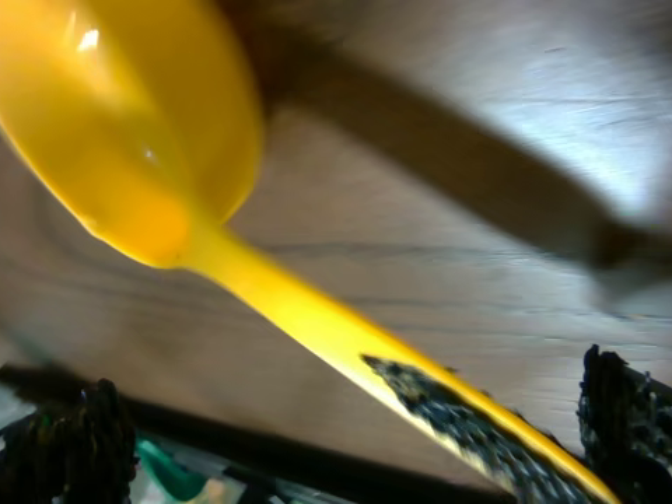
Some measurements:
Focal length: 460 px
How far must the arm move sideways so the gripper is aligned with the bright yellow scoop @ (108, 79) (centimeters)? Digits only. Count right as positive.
-4.6

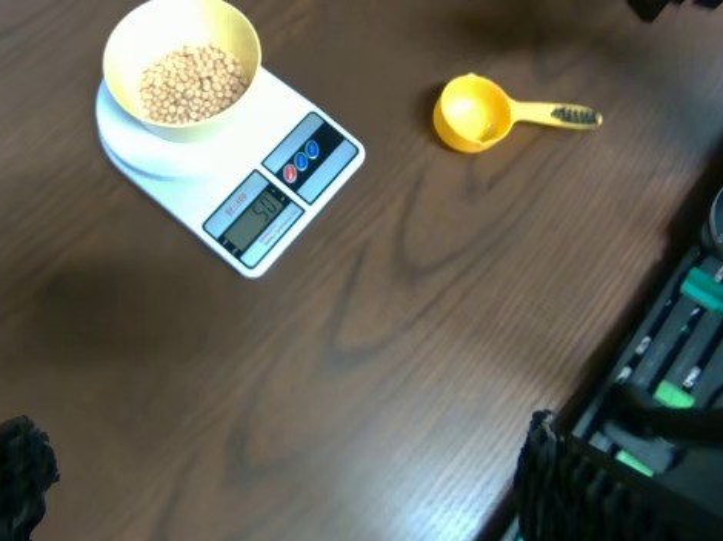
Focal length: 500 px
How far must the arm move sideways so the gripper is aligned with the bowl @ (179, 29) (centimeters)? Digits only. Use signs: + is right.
-8.9

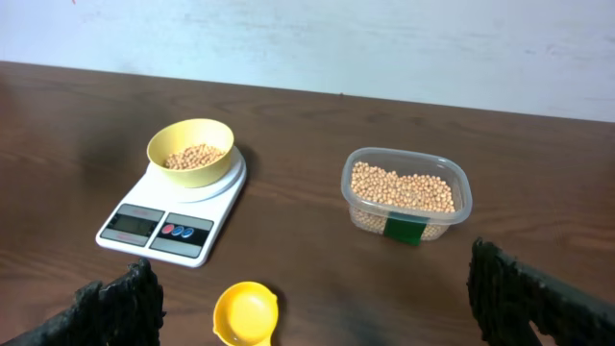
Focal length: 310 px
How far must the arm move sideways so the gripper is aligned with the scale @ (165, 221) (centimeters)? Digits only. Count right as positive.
-18.7

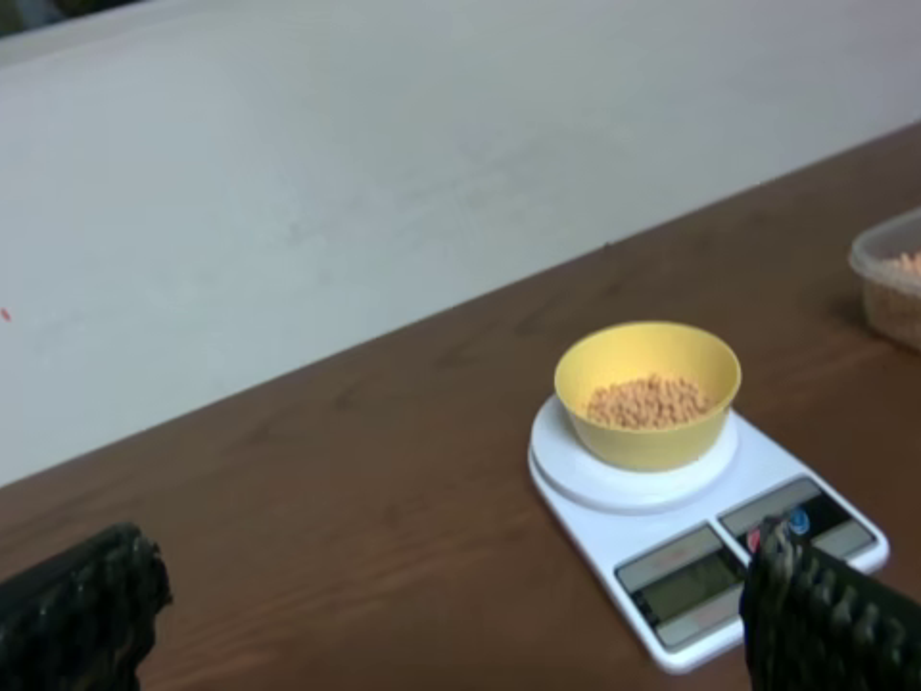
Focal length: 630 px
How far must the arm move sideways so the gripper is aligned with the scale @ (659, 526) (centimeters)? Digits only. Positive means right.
12.2

